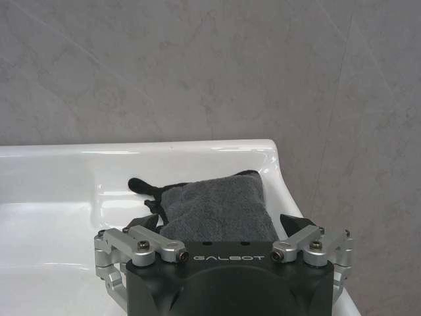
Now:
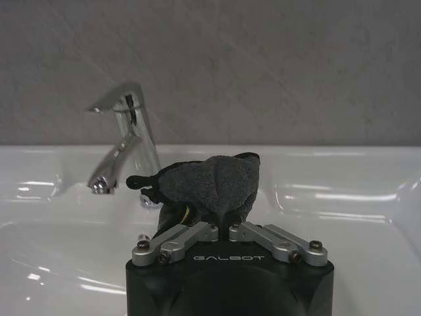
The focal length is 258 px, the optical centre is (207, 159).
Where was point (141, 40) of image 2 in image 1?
out of view
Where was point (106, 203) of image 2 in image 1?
out of view
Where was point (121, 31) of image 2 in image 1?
out of view
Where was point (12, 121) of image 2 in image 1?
out of view
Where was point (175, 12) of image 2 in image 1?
out of view
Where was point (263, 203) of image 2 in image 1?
[75, 230]
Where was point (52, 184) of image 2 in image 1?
out of view
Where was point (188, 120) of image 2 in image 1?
out of view
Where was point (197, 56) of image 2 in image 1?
out of view
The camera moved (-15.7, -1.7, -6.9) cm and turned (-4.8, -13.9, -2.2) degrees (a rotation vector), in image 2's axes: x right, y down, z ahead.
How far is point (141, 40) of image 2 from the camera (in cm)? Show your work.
Same point in image 1: out of view, so can't triangulate
Depth ≈ 34.8 cm
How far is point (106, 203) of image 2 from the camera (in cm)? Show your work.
Same point in image 1: out of view, so can't triangulate
Depth ≈ 41.6 cm
